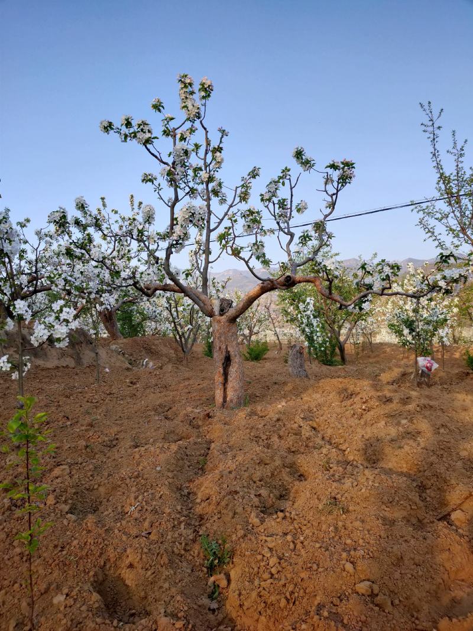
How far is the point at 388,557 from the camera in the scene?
294 cm

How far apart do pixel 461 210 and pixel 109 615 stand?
44.9ft

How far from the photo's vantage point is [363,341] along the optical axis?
957 inches

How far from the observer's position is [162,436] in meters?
5.60

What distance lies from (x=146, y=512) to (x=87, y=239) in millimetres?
5940

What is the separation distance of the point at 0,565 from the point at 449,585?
3.84 metres

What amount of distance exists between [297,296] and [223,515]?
11.4 meters

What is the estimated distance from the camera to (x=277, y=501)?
3.96m

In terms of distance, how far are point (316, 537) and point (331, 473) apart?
3.49ft

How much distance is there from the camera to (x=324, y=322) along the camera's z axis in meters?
16.5

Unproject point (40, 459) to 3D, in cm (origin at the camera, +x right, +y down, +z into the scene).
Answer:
(-274, 201, 479)

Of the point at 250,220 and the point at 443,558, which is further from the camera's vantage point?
the point at 250,220

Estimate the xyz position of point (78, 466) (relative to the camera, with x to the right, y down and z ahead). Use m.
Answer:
(-2.17, 2.08, 4.73)

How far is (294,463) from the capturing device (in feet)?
15.4

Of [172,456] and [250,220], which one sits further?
[250,220]

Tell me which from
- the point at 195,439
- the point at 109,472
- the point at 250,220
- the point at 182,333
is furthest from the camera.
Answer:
the point at 182,333

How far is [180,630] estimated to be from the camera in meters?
2.53

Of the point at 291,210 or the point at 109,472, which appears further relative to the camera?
the point at 291,210

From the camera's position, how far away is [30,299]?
1268 cm

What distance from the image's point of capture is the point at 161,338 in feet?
59.0

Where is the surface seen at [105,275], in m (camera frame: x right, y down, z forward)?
(-3.02, -0.93, 7.91)

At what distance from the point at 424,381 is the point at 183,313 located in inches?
434

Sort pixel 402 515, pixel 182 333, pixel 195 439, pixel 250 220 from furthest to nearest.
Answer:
1. pixel 182 333
2. pixel 250 220
3. pixel 195 439
4. pixel 402 515
